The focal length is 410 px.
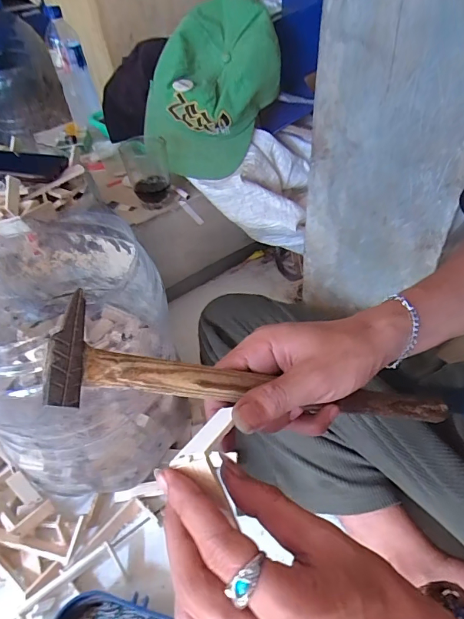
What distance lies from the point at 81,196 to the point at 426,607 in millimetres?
584

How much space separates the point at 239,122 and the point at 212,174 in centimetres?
10.3

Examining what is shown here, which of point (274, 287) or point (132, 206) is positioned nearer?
point (132, 206)

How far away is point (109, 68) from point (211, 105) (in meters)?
0.59

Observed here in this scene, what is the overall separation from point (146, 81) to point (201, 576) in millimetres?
727

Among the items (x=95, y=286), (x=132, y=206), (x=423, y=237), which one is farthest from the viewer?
(x=132, y=206)

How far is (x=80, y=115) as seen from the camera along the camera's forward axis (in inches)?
31.94

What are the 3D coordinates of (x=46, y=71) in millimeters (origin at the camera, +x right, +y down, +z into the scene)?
(-446, -572, 986)

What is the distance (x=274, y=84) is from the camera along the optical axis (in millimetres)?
635

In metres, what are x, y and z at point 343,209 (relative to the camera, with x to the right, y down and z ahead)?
(0.153, -0.137, 0.564)

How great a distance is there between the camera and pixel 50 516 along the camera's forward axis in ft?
1.69

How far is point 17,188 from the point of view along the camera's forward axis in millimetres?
524

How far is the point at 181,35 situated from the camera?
0.59 meters

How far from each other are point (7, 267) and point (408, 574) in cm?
57.6

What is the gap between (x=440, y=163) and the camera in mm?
423

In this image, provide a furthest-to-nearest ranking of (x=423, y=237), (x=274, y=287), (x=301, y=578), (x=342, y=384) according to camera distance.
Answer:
(x=274, y=287)
(x=423, y=237)
(x=342, y=384)
(x=301, y=578)

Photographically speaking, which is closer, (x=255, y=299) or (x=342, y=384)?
(x=342, y=384)

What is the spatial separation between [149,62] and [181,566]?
734 mm

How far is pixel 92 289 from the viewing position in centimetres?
57.5

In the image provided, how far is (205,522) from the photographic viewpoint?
19.4 centimetres

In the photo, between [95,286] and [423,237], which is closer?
[423,237]

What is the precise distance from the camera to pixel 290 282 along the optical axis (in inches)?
31.95

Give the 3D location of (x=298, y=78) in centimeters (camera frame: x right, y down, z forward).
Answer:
(12.4, -43.1, 76.8)
